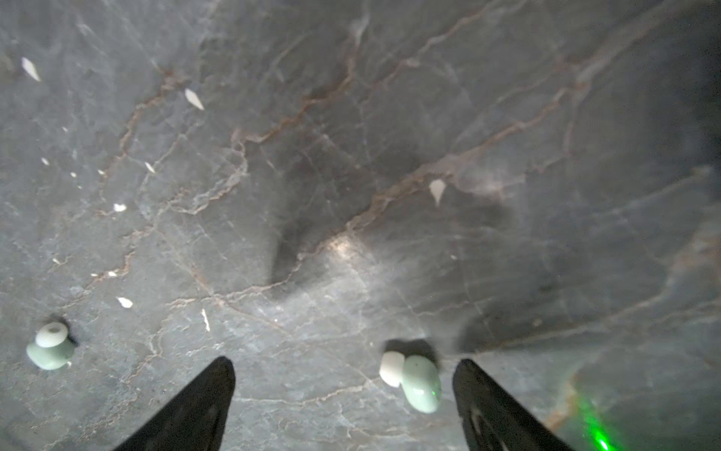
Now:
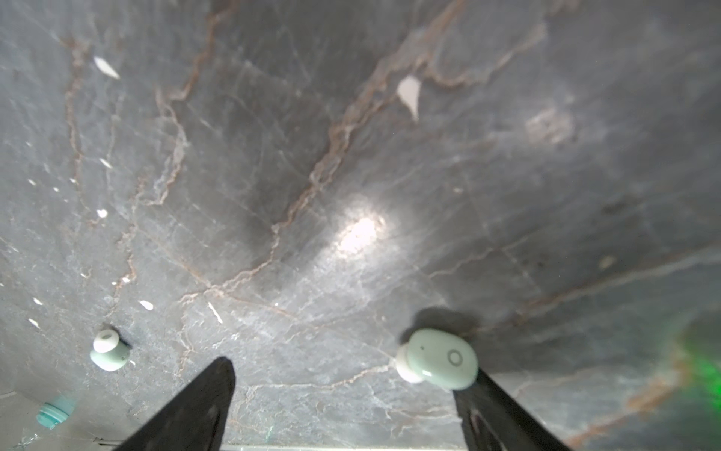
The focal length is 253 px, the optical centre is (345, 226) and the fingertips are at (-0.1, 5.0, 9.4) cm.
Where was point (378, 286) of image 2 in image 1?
[375, 316]
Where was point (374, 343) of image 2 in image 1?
[356, 364]
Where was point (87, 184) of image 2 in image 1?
[117, 179]
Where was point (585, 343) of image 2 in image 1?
[516, 379]
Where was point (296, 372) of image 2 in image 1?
[270, 387]
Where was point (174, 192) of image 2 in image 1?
[212, 208]
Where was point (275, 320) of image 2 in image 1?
[268, 334]
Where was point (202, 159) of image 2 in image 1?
[255, 189]
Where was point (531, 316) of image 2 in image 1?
[484, 354]
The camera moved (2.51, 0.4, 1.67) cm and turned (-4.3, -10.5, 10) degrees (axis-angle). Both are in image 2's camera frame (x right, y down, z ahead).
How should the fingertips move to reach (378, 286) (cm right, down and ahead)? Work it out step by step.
Match in image 1: (375, 316)
Lens distortion: small
Corrected for the turn = (375, 316) rotated by (4.3, 10.5, -10) degrees = (436, 288)
Shift in x = 436 - 378 = 58 px
Pixels from centre = 436 - 345 = 91 px
Depth = (focal length * move right - pixels from centre * move ahead) / shift = (253 * 2.51 - 91 * 1.67) / 58 = (635.03 - 151.97) / 58 = 483.06 / 58 = 8.3 cm
Right of the camera: about 1.1 cm
Down from the camera: about 1.8 cm
Offset = (right, down, depth) - fingertips = (1.1, 1.8, 8.3) - (-0.1, 5.0, 9.4) = (1.2, -3.2, -1.1) cm
Would closing now pinch that exact spot? no
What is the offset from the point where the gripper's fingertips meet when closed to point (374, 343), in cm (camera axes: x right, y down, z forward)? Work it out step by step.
Match in image 1: (356, 364)
Lens distortion: small
Corrected for the turn = (356, 364) rotated by (4.3, 10.5, -10) degrees = (424, 336)
Shift in x = 424 - 374 = 50 px
Pixels from centre = 424 - 345 = 79 px
Depth = (focal length * move right - pixels from centre * move ahead) / shift = (253 * 2.51 - 79 * 1.67) / 50 = (635.03 - 131.93) / 50 = 503.1 / 50 = 10.1 cm
Right of the camera: about 1.2 cm
Down from the camera: about 4.4 cm
Offset = (right, down, depth) - fingertips = (1.2, 4.4, 10.1) - (-0.1, 5.0, 9.4) = (1.3, -0.6, 0.7) cm
Would closing now pinch that exact spot? maybe
